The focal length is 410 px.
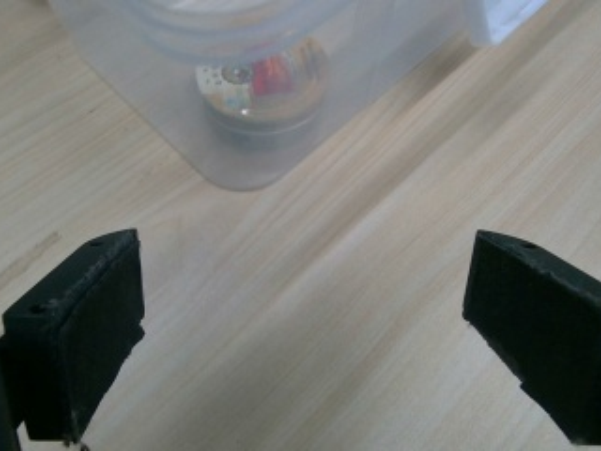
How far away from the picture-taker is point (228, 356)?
0.175 metres

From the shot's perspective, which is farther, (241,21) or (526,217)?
(526,217)

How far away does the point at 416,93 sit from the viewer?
24.2cm

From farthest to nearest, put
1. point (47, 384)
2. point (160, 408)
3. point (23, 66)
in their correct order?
point (23, 66) → point (160, 408) → point (47, 384)

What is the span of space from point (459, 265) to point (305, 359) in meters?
0.085

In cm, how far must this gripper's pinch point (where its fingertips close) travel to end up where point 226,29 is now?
7.0

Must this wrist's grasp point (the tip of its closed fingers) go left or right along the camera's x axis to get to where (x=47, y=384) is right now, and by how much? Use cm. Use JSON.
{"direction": "left", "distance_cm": 4.2}

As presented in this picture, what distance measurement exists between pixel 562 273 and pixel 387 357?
11.0 cm

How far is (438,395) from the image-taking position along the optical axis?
173 millimetres

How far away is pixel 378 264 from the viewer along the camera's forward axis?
0.196 meters

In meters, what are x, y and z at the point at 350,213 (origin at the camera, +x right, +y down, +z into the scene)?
(0.024, -0.006, 0.206)

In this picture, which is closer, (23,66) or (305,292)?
(305,292)

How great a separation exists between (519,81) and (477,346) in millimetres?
160

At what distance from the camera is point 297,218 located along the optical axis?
204mm

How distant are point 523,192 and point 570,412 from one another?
0.162m

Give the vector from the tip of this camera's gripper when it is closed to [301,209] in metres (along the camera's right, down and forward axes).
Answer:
(-0.001, -0.015, 0.093)

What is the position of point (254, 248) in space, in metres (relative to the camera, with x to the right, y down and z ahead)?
(-0.023, 0.011, 0.196)

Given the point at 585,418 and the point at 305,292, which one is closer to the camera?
the point at 585,418

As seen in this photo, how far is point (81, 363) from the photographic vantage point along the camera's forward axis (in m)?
0.068

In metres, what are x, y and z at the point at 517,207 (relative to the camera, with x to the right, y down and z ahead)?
(0.108, -0.009, 0.212)

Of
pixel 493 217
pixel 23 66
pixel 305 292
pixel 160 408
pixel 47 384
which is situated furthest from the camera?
pixel 23 66

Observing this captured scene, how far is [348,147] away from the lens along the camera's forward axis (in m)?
0.223

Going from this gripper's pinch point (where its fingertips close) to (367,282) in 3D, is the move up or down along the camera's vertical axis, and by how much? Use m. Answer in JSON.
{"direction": "down", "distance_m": 0.020}

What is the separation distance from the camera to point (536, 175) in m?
0.221

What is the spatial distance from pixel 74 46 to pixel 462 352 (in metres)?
0.281

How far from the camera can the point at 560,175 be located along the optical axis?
221 mm

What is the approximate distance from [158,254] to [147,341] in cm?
4.1
